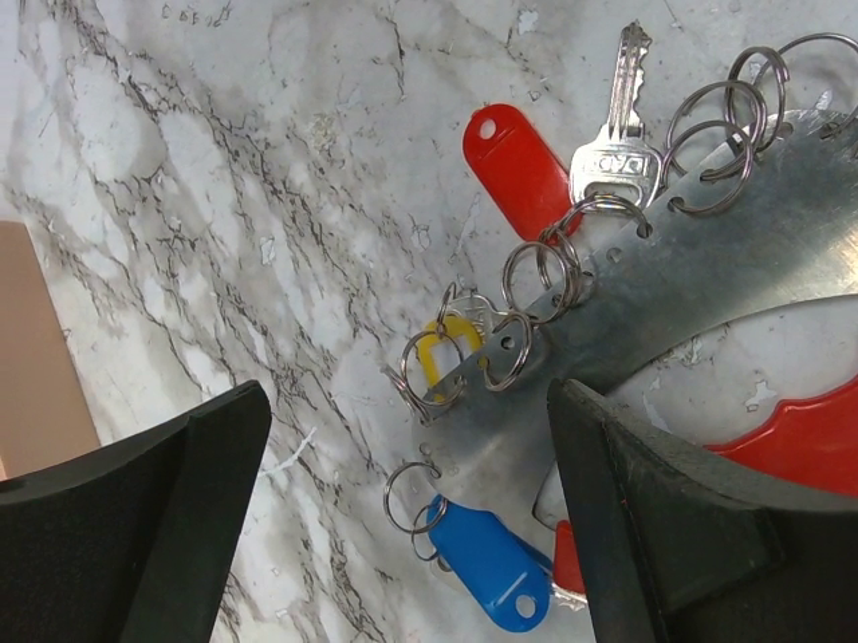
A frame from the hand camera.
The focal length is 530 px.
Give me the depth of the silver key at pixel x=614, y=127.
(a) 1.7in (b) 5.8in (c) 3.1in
b
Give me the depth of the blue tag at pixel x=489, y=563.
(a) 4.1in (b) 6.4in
b
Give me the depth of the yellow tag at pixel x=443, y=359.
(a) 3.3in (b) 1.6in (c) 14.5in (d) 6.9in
d
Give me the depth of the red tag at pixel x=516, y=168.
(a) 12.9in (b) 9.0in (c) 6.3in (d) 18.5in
c
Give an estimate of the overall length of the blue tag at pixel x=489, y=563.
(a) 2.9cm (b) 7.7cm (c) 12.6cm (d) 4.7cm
d
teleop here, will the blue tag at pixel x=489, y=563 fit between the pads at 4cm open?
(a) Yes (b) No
a
